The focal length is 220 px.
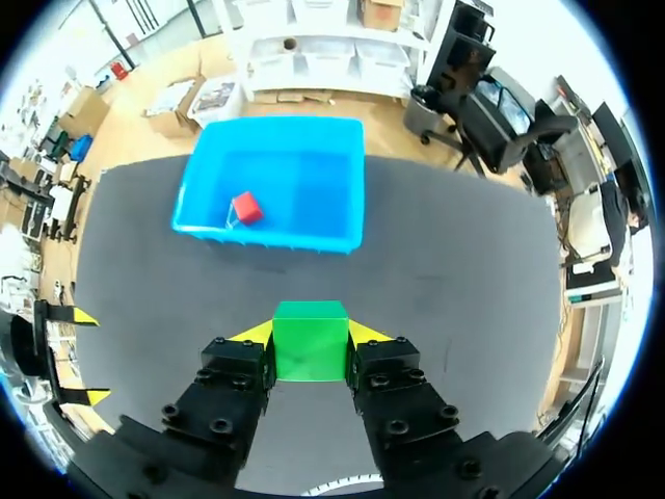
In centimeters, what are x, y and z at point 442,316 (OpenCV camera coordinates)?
(16.7, 10.1, 25.6)

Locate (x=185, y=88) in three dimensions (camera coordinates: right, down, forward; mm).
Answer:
(-917, -1049, 1009)

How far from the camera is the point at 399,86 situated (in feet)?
3.451

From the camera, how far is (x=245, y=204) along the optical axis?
26.6cm

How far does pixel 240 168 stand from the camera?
1.019 ft

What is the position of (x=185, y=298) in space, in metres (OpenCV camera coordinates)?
(-0.196, 0.082, 0.271)

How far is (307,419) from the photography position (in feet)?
0.750

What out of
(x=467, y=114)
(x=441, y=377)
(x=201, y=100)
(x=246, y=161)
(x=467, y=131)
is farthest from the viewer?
(x=201, y=100)

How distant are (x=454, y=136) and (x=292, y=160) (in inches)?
54.69

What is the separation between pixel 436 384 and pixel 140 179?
63.2cm

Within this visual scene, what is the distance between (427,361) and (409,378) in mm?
236

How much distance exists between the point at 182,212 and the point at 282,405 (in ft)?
0.940

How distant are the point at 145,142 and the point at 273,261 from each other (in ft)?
5.917

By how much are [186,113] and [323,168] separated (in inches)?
53.83

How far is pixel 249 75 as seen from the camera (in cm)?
105.8

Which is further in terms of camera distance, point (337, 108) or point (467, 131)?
point (337, 108)

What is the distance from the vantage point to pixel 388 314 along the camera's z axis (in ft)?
0.857

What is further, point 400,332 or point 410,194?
point 410,194

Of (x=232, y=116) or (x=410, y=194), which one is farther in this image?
(x=232, y=116)

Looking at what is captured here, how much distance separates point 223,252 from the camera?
285 mm

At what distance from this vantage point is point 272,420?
22.8cm

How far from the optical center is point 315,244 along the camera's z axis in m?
0.217

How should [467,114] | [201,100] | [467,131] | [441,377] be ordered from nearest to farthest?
[441,377], [467,114], [467,131], [201,100]
